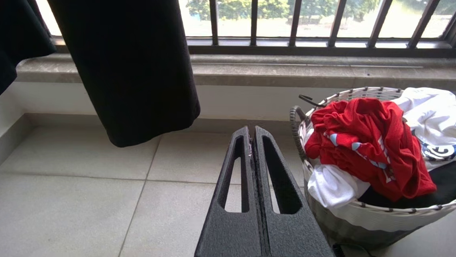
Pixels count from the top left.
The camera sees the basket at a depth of 51.9 cm.
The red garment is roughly 14.7 cm across.
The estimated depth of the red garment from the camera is 44.3 cm.
